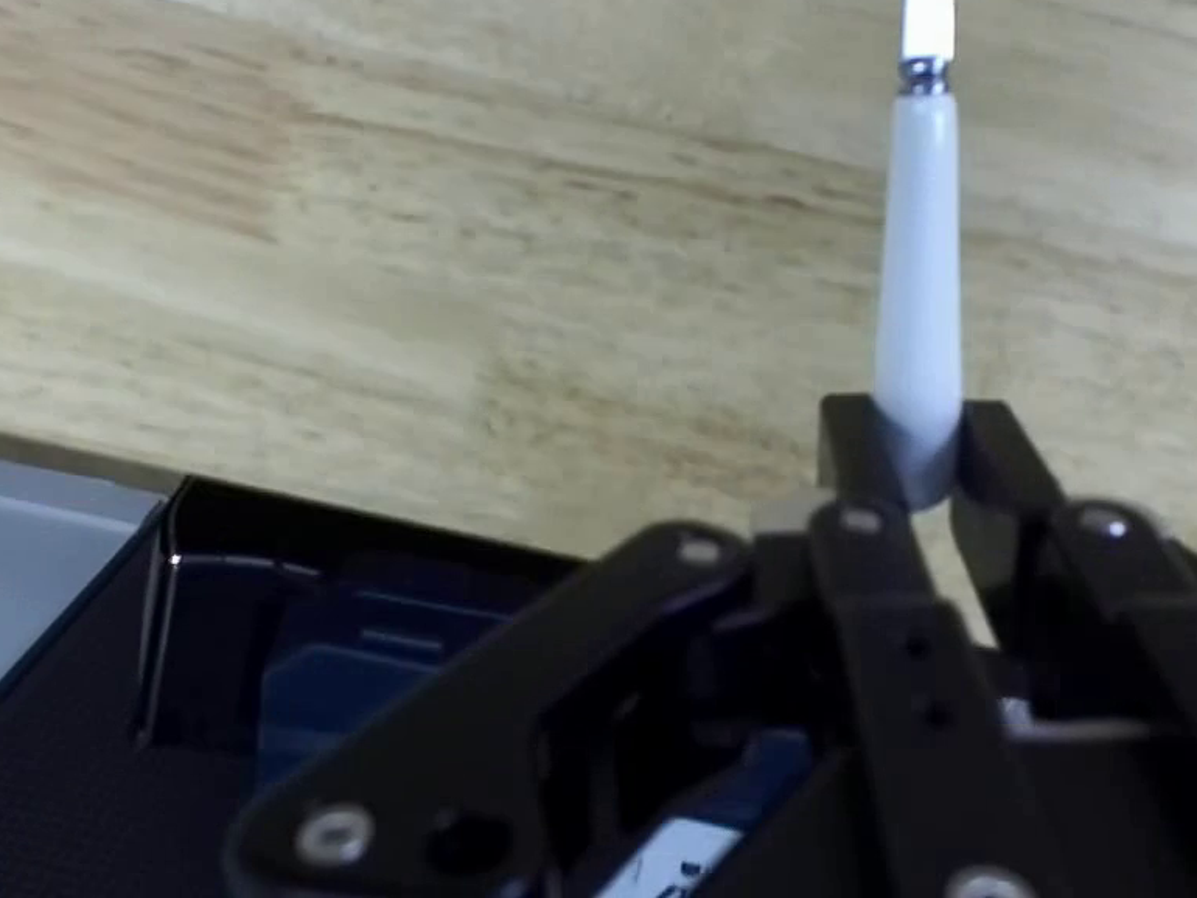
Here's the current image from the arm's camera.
From this photo, how wide is the white handle near x=916, y=390?
[A] 0.9 in
[B] 1.7 in
[C] 0.4 in
[D] 3.3 in
-> [C] 0.4 in
What is the true length of the white handle near x=916, y=390, not its size in pixels?
[A] 1.4 in
[B] 2.3 in
[C] 0.9 in
[D] 0.5 in
-> [B] 2.3 in
What is the distance between the camera and the white handle near x=916, y=390?
[A] 10.7 in
[B] 6.3 in
-> [B] 6.3 in
